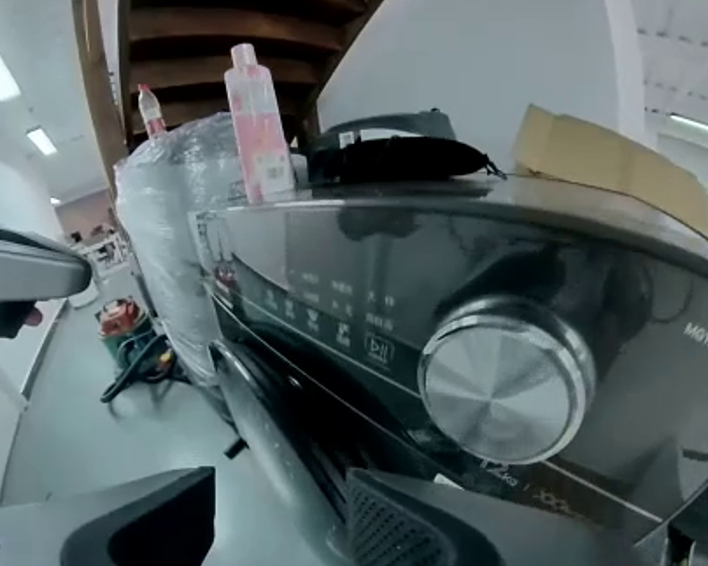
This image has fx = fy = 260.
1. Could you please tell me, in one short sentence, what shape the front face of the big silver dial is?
The front face of the dial is round.
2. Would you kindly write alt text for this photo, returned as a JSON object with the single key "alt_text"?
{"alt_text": "A wide-angle view from a gripper facing a dark appliance control panel with a silver knob, with a pink bottle on top and wooden stairs behind."}
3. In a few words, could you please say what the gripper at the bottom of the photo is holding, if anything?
Nothing between its jaws
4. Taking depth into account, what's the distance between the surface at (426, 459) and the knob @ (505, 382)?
88 millimeters
